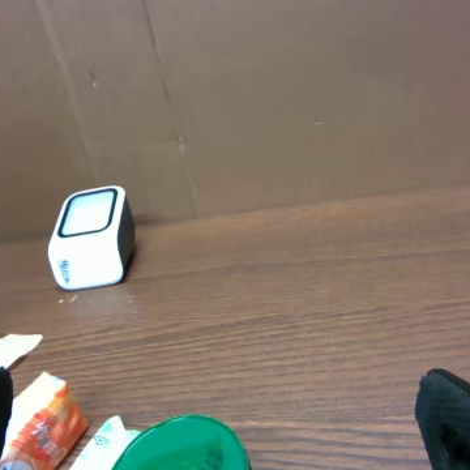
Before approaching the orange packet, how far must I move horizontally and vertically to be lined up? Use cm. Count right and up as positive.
[-11.6, -16.5]
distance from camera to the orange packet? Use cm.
28.7
